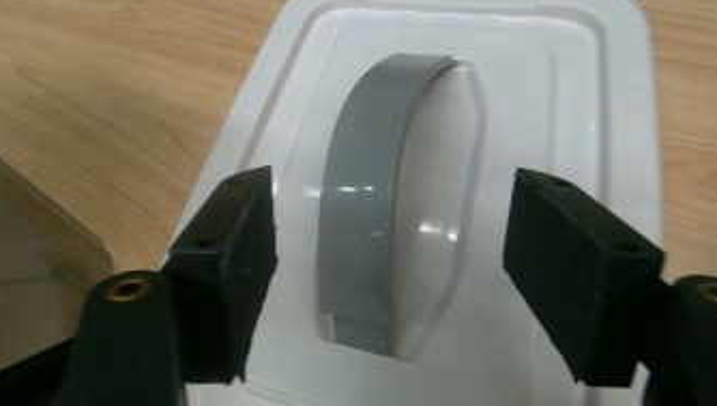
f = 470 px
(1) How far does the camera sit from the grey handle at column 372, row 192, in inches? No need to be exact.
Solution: Approx. 5 in.
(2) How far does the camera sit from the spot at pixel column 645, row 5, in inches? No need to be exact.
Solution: Approx. 8 in.
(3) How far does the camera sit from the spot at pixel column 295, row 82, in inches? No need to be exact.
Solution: Approx. 8 in.
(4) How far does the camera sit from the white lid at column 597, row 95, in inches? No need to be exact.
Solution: Approx. 7 in.
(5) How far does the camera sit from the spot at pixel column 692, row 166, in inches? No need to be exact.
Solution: Approx. 7 in.
